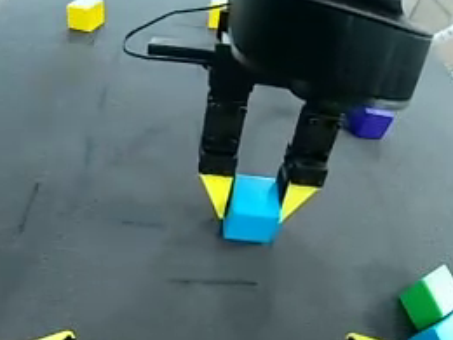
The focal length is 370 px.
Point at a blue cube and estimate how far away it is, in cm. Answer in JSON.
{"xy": [251, 222], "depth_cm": 22.3}
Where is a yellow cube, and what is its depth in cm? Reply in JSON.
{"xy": [84, 13], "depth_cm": 34.2}
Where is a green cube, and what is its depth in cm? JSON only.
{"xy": [432, 297], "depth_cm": 20.1}
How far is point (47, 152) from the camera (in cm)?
25.8
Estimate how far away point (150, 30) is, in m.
0.38
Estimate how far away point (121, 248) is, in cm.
22.3
